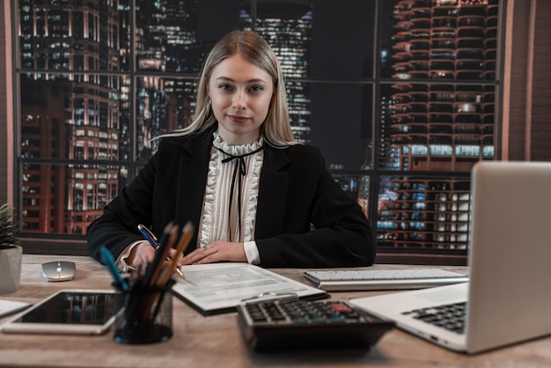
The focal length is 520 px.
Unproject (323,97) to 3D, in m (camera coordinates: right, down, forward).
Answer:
(0.38, -0.68, 4.09)

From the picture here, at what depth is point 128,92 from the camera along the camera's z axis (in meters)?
4.08

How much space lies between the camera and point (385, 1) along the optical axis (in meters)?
4.03

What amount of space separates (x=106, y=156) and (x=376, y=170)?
2.14 meters

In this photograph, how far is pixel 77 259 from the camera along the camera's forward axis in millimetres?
1293

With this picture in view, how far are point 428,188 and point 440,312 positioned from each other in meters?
3.45

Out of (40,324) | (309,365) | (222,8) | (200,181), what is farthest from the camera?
(222,8)

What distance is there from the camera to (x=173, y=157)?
5.47 ft

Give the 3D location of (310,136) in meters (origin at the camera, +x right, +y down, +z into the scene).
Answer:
(0.28, -0.38, 4.14)

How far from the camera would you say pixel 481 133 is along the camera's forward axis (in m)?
4.08

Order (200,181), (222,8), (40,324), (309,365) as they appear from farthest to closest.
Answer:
(222,8) → (200,181) → (40,324) → (309,365)

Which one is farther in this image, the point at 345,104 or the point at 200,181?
the point at 345,104

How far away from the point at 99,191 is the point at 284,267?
326cm

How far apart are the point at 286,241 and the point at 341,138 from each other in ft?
9.38

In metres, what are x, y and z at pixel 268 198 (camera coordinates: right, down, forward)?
(-0.02, 0.05, 1.61)

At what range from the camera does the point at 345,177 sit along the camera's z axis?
409 centimetres

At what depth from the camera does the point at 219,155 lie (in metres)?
1.69

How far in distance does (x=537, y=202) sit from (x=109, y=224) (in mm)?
1136

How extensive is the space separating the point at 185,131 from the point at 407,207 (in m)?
2.72

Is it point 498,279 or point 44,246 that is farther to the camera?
point 44,246

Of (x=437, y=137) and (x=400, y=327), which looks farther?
(x=437, y=137)

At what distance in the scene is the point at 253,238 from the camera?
159 centimetres

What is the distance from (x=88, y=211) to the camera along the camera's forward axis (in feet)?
14.0
